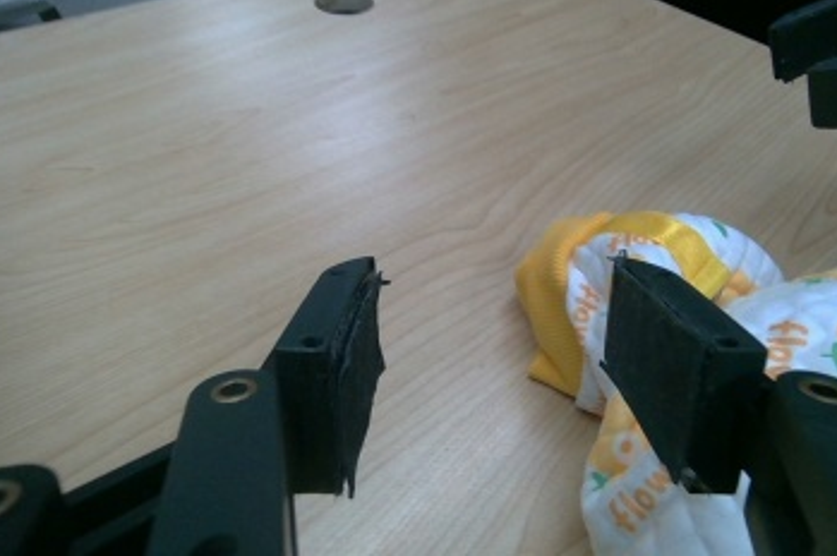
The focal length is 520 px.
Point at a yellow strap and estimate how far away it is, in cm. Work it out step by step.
Position in the image: (653, 226)
Edges: (628, 214), (725, 279)
Apparent span = √((725 − 628)² + (279 − 214)²) = 117 px
Real span ≈ 4.0 cm
Depth = focal length × real span ÷ apparent span = 520 × 4.0 ÷ 117 = 17.8 cm
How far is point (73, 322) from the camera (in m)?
0.218
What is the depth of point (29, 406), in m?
0.193
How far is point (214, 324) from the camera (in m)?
0.222
